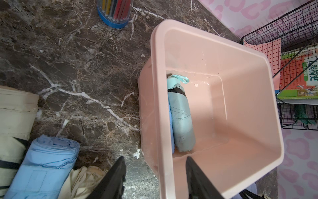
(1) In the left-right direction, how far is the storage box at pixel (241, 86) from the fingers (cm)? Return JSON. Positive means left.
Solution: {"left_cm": -22}
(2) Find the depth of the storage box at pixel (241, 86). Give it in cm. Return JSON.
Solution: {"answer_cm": 28}
